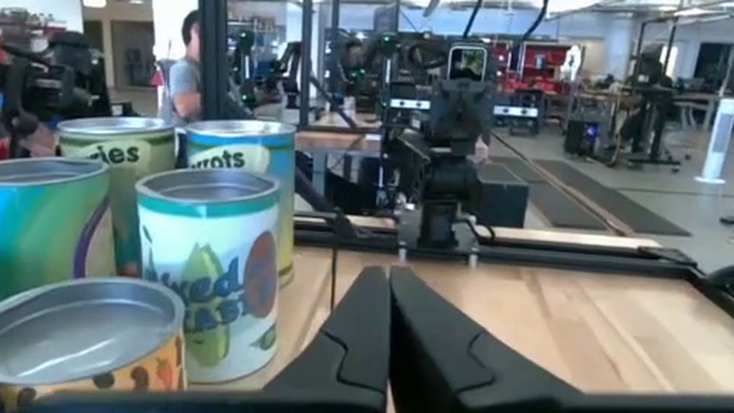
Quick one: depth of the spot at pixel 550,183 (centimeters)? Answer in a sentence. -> Seen from the camera, the spot at pixel 550,183 lies at a depth of 485.0 centimeters.
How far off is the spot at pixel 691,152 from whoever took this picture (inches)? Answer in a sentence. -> The spot at pixel 691,152 lies at roughly 227.6 inches from the camera.
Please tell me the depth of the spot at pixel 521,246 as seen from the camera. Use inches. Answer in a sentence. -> From where the picture was taken, the spot at pixel 521,246 is about 33.4 inches away.
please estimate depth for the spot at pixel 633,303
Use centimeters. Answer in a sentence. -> From the viewpoint of this photo, the spot at pixel 633,303 is 68.1 centimeters away.
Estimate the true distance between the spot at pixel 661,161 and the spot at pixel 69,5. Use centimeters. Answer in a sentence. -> distance from the spot at pixel 661,161 to the spot at pixel 69,5 is roughly 634.7 centimeters
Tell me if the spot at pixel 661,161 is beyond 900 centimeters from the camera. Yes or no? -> no
